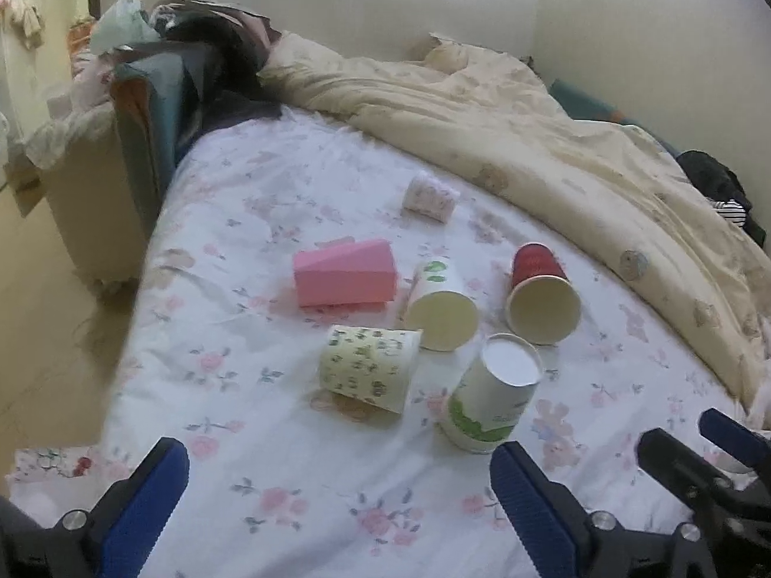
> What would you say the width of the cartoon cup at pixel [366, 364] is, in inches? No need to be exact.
Close to 3 inches.
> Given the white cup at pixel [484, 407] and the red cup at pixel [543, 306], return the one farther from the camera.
The red cup lies farther out.
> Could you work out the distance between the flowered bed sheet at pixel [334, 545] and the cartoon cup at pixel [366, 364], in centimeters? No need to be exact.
Approximately 13 centimeters.
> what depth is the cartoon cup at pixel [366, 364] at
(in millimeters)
260 millimeters.
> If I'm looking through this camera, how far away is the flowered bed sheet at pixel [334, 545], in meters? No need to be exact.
The depth is 0.21 meters.
